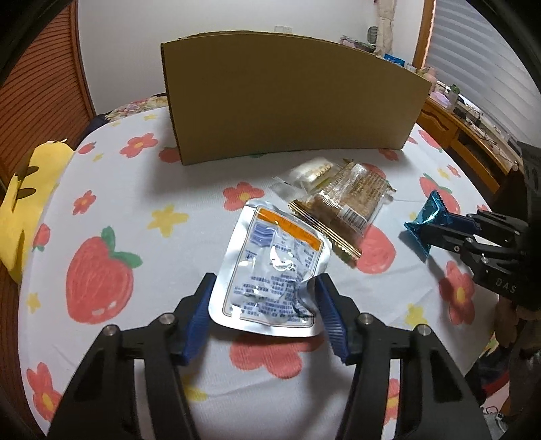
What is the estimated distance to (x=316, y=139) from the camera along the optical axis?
209 millimetres

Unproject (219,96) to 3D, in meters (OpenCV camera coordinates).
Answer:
(-0.040, -0.103, 0.142)

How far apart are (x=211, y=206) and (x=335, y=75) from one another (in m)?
0.161

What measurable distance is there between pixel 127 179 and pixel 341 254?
21.3 cm

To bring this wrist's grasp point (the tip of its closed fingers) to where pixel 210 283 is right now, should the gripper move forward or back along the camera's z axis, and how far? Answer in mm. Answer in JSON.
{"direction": "back", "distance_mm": 28}

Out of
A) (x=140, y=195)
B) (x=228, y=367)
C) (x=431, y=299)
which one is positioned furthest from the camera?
(x=140, y=195)

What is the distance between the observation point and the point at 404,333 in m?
0.064

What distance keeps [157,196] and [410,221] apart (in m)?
0.239

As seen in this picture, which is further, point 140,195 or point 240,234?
point 140,195

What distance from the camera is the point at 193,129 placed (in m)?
0.161

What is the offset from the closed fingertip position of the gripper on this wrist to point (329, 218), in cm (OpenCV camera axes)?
(4.3, -3.9, 1.3)

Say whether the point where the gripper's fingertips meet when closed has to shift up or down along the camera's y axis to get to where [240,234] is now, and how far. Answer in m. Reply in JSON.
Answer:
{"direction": "up", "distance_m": 0.029}

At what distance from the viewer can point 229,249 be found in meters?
0.113

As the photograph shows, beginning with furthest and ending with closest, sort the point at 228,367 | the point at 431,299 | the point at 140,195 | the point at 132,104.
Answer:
the point at 132,104
the point at 140,195
the point at 431,299
the point at 228,367

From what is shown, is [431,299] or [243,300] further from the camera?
[431,299]

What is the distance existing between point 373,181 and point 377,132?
0.347ft

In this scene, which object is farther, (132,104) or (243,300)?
(132,104)

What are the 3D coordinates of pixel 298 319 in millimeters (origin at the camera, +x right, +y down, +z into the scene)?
(16, 53, 107)

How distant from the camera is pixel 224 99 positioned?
0.146 meters

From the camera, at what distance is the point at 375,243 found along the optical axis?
0.501ft

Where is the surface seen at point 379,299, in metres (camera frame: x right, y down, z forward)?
(0.077, 0.052, 0.124)

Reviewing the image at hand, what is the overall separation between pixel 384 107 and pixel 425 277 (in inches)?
7.40

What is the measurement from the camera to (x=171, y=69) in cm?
10.9

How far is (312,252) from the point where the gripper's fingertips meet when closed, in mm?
34

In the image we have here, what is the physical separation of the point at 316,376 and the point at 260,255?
8.0cm

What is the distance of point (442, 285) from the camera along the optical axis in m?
0.131

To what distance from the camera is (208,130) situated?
0.548 ft
